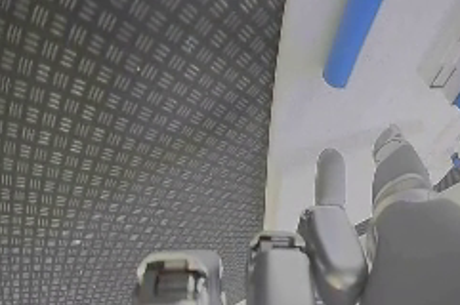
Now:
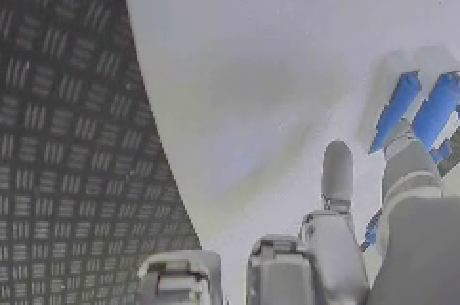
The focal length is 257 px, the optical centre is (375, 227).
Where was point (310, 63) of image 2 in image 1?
out of view
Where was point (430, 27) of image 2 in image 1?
out of view
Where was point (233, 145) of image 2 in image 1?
[338, 7]
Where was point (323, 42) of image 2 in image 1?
out of view
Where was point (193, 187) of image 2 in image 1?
[293, 28]
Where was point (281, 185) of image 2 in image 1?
[354, 79]
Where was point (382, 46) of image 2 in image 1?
out of view
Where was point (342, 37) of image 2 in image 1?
out of view
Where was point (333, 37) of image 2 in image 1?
out of view
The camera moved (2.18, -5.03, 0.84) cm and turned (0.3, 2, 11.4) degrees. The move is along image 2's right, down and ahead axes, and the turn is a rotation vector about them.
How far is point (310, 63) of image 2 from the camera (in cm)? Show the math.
In image 1: out of view, so can't triangulate
Depth by eye ≈ 9.7 cm
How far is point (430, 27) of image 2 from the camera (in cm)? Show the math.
In image 1: out of view, so can't triangulate
Depth by eye ≈ 13.7 cm
